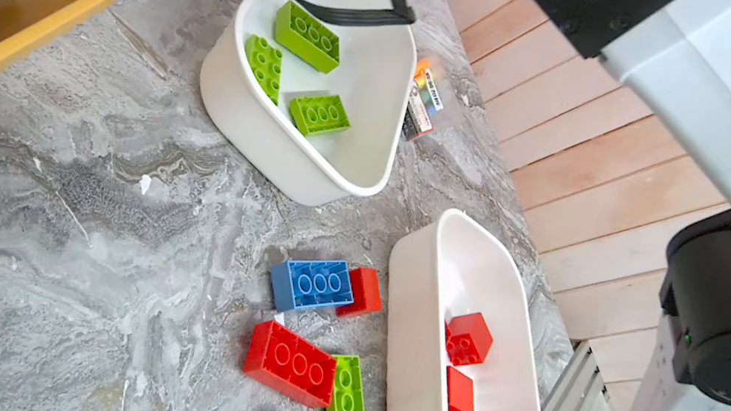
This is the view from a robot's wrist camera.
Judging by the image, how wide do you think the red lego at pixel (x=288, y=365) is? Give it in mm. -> roughly 39 mm
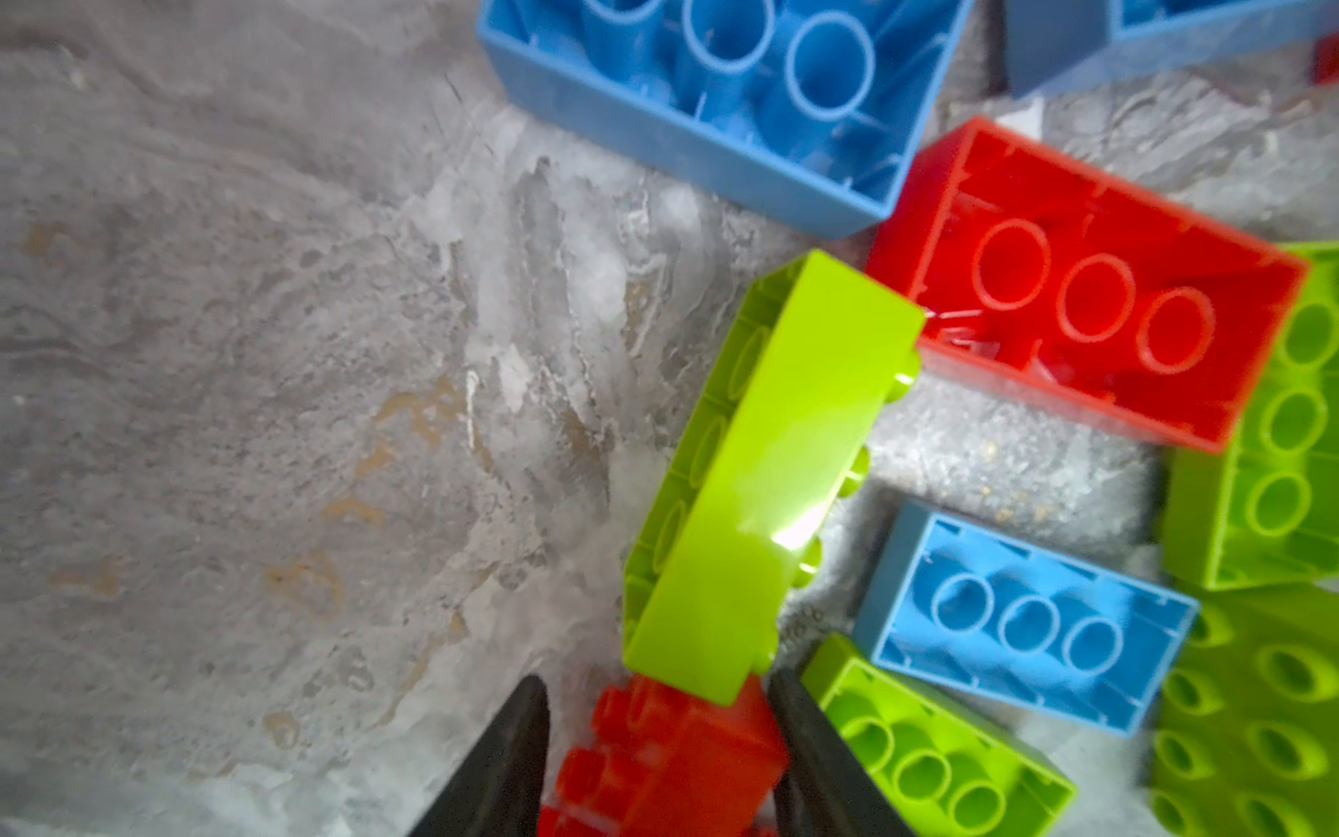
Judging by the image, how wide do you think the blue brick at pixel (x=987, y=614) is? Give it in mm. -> roughly 31 mm
